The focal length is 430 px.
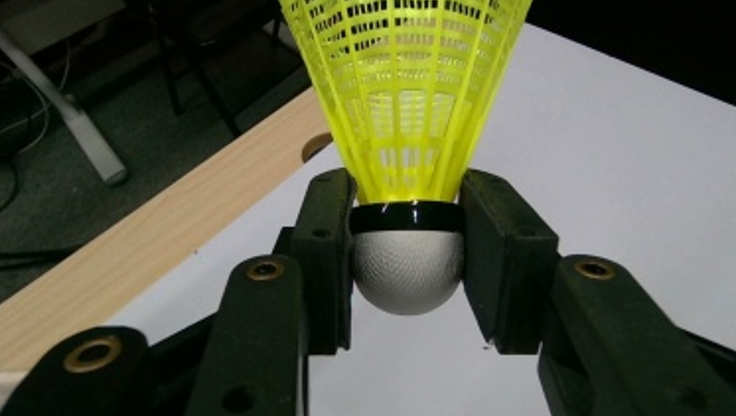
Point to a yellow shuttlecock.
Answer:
[407, 117]

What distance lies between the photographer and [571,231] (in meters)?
0.310

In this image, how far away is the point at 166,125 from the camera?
140.7 cm

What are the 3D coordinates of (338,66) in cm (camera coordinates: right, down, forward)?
(-0.6, -2.7, 8.2)

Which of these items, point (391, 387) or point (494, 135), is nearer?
point (391, 387)

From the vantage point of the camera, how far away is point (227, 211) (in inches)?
15.14

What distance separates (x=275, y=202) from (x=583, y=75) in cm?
30.6

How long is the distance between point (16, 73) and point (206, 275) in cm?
171.2

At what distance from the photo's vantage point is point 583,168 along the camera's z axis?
0.339m

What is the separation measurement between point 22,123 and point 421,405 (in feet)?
5.871

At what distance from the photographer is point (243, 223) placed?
34.4 centimetres

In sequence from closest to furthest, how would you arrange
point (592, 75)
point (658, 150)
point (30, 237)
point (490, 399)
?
point (490, 399), point (658, 150), point (592, 75), point (30, 237)

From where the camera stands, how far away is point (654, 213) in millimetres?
310

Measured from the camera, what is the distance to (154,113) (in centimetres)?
144.5

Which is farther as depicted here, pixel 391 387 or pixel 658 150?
pixel 658 150

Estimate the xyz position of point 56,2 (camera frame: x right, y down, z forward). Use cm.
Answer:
(-88.9, -58.6, 122.7)

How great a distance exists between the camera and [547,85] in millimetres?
395

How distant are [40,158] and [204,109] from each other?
53.8 centimetres
